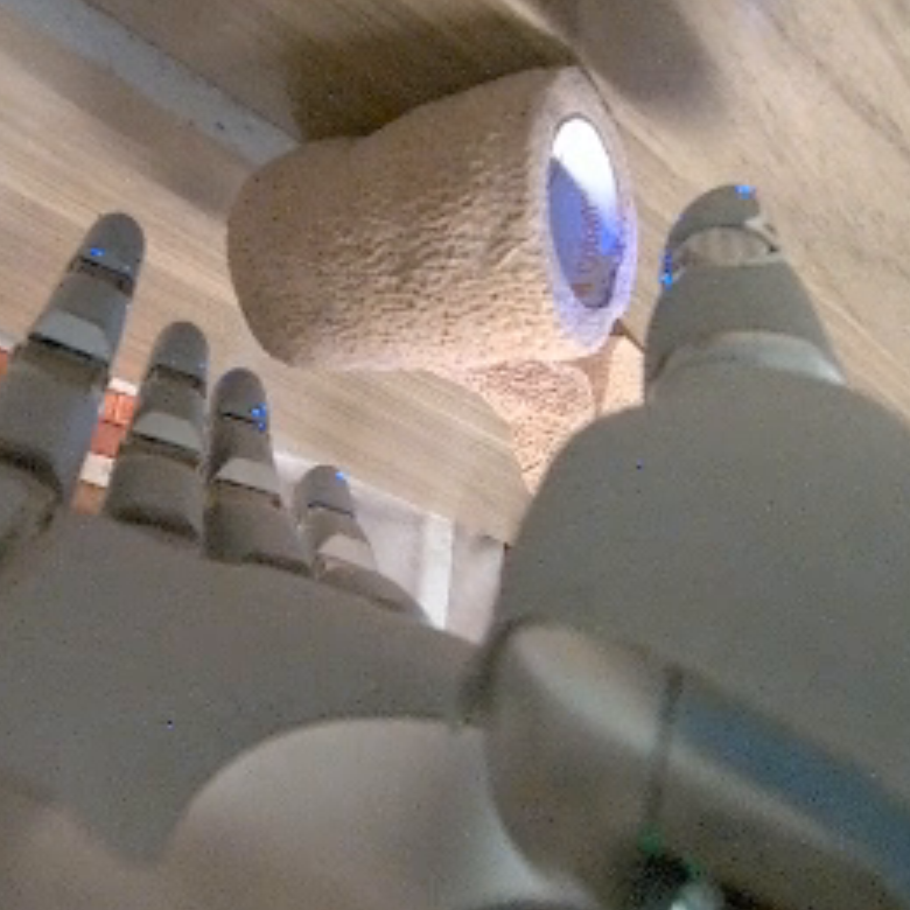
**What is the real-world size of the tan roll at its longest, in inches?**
3.3 inches

